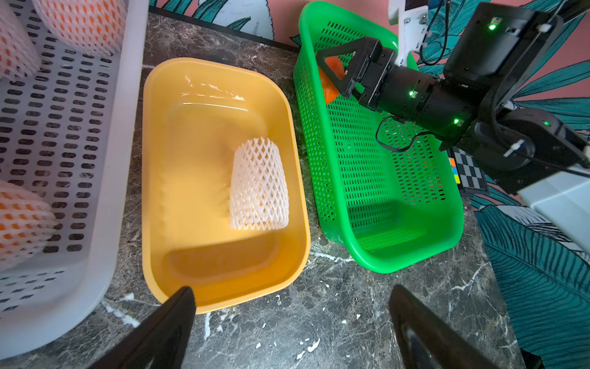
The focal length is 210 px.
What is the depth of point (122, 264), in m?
0.21
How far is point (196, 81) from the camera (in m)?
0.25
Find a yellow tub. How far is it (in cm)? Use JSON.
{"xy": [212, 105], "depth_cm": 29.2}
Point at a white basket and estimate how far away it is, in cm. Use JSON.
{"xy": [68, 110], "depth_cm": 21.9}
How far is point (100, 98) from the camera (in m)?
0.24
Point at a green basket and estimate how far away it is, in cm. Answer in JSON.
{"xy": [388, 199], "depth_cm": 41.2}
